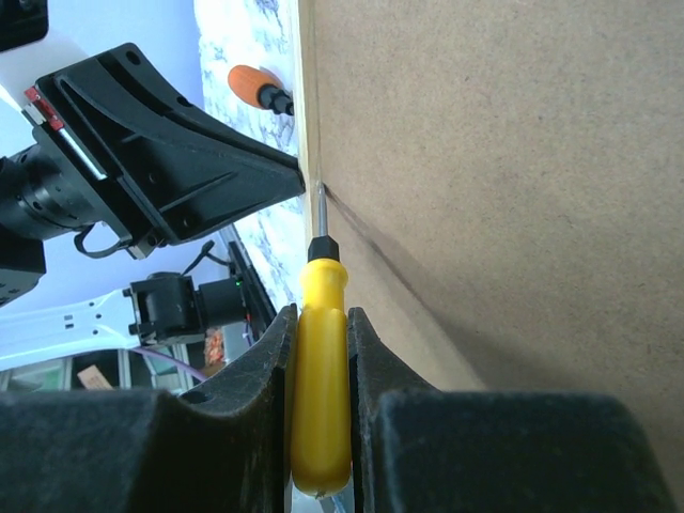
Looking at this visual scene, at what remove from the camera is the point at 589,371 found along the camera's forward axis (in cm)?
9.0

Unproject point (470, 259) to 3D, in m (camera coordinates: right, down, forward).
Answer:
(0.035, 0.000, 0.118)

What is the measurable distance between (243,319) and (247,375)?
0.508 m

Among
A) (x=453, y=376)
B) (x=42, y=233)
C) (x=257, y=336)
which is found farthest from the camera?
(x=257, y=336)

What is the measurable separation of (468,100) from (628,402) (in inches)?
2.96

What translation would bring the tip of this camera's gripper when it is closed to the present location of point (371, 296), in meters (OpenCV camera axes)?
(0.018, -0.002, 0.045)

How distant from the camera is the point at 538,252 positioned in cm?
9.5

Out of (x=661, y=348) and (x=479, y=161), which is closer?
(x=661, y=348)

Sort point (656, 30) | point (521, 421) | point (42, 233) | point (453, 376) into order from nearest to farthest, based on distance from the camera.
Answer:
1. point (521, 421)
2. point (656, 30)
3. point (453, 376)
4. point (42, 233)

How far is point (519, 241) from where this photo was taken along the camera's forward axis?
99mm

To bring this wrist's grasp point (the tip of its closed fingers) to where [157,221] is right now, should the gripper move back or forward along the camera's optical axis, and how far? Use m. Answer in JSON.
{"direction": "forward", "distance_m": 0.083}

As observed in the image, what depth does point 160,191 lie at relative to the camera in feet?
0.746

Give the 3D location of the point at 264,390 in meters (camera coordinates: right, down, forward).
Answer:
(-0.015, 0.024, 0.077)

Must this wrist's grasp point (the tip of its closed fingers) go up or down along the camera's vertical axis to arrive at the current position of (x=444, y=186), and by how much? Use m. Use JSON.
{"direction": "up", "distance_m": 0.041}

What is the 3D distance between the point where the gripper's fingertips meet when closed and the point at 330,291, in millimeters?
8

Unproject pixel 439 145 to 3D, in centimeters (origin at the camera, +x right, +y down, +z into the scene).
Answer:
(2.7, -3.2, 11.8)

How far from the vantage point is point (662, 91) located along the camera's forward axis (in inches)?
2.48

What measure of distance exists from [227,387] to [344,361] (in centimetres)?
4.6

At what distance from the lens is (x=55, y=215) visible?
25.3cm

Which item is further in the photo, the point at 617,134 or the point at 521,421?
the point at 617,134

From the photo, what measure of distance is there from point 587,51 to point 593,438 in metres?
0.068

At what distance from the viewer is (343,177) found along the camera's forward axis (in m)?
0.188

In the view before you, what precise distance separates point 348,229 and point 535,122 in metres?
0.119

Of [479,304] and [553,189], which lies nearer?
[553,189]

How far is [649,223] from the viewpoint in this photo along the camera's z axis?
0.229 feet

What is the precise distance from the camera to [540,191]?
0.295ft

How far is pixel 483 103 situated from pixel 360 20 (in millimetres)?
66
